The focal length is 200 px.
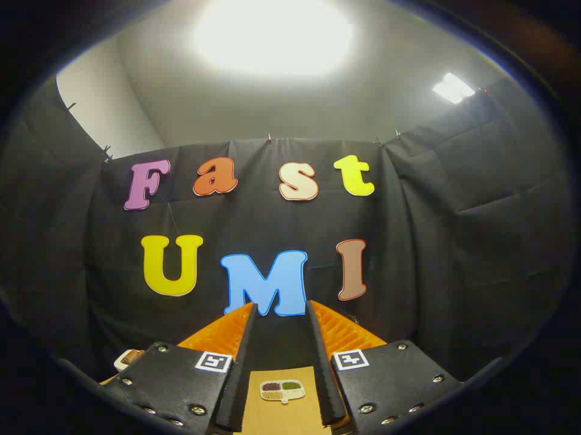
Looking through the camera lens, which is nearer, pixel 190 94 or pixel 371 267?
pixel 371 267

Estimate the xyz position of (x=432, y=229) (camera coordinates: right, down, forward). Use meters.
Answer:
(0.603, 0.053, 0.662)

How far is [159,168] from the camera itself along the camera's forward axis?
2.234 ft

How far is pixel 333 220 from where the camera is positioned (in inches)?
30.71

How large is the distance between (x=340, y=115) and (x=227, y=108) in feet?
2.60

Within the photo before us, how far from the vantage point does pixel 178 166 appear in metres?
0.71

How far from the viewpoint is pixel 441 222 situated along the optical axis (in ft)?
2.12

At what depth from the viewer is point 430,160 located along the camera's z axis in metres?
0.77

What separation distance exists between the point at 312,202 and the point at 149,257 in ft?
2.27

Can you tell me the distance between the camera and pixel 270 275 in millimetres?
659

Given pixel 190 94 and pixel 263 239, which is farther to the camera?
pixel 190 94

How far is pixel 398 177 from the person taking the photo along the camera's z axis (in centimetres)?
88.7

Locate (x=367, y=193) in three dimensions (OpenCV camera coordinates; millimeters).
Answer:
(363, -133, 861)

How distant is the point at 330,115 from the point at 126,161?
1.32 m

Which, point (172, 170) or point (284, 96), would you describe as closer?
point (172, 170)

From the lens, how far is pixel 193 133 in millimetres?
1234

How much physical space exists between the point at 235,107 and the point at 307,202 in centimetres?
95.7
